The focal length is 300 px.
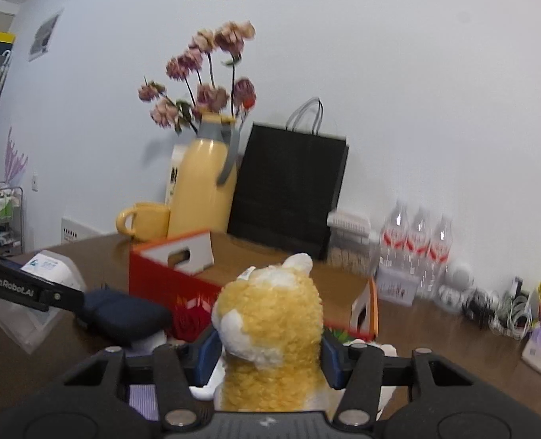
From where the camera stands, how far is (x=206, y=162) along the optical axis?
629 mm

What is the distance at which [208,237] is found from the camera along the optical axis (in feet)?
1.899

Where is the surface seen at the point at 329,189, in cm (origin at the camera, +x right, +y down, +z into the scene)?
(13.7, -7.3, 67.9)

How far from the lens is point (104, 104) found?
1077mm

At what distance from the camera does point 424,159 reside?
0.701m

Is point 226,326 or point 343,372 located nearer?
point 343,372

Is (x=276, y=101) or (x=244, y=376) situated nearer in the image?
(x=244, y=376)

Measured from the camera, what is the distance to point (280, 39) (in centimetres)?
80.7

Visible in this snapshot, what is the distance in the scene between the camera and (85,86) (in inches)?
44.40

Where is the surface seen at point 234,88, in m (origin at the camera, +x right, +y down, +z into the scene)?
(-0.085, -0.321, 0.662)

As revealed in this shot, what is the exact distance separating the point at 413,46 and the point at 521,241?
0.631 m

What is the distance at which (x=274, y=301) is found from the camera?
112 millimetres

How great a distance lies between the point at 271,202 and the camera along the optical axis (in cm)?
73.8

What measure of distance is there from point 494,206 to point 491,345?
1.250 feet

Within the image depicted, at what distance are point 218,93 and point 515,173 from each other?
32.12 inches

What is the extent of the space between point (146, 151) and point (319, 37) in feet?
2.332

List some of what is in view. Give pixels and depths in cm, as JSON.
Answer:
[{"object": "yellow plush dog", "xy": [269, 333], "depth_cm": 10.6}, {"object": "black paper bag", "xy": [288, 190], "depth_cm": 72.1}, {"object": "red rose", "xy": [191, 319], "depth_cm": 30.5}, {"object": "tall yellow thermos jug", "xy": [202, 185], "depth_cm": 63.0}, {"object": "yellow mug", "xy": [146, 219], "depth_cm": 65.1}, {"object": "dark blue pouch", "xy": [126, 317], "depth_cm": 25.6}]

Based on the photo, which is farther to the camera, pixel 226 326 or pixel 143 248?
pixel 143 248
